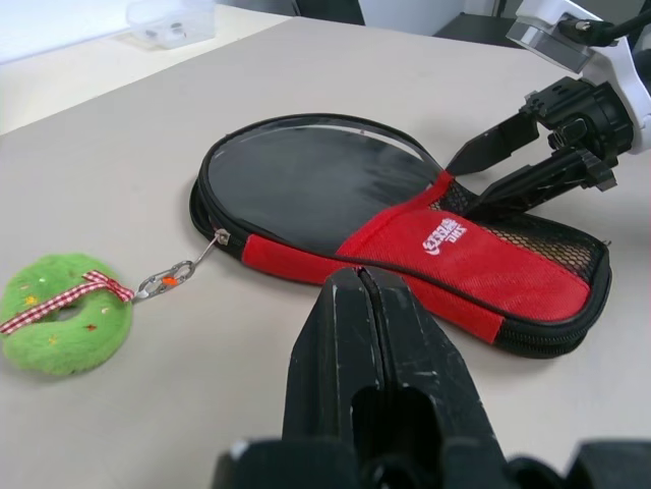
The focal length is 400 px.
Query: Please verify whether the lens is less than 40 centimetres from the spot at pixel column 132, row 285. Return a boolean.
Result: true
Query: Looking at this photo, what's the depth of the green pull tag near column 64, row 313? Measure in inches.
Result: That's 8.2 inches.
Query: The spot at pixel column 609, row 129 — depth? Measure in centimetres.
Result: I'd estimate 23.5 centimetres.
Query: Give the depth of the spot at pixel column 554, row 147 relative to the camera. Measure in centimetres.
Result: I'd estimate 26.1 centimetres.
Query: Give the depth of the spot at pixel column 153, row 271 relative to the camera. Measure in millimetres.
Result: It's roughly 245 millimetres from the lens.
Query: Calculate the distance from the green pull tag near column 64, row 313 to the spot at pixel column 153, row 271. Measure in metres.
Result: They're about 0.052 metres apart.
